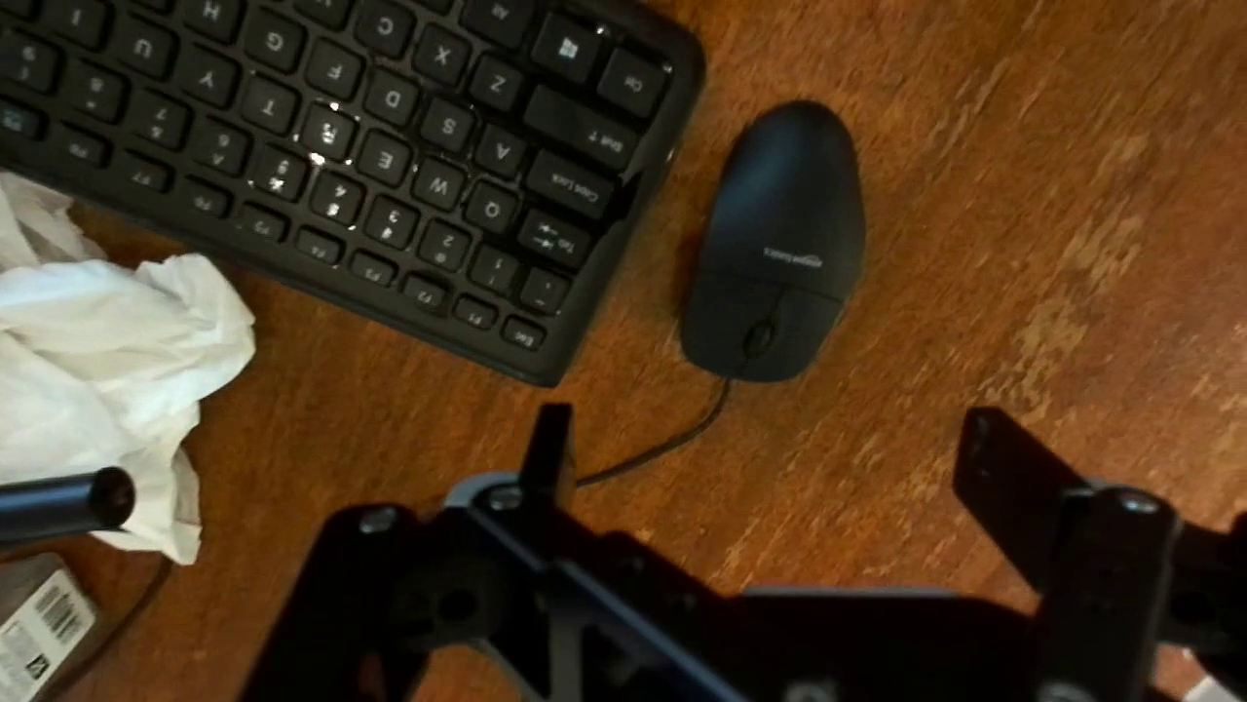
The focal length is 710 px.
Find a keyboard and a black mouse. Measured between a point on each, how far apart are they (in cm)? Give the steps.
Keyboard: at (390, 146), depth: about 23.5 cm
Black mouse: at (778, 244), depth: about 24.9 cm
Difference in the image plane: about 13.4 cm
Depth difference = 24.9 - 23.5 = 1.4 cm
Total distance = sqrt(difference in the image plane^2 + depth difference^2) = sqrt(13.4^2 + 1.4^2) = 13.5 cm
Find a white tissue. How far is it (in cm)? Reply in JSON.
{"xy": [107, 362], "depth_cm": 26.0}
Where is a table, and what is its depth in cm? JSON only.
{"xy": [1119, 175], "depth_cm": 28.4}
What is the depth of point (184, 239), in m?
0.242
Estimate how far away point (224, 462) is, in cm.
29.9
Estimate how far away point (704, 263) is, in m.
0.259
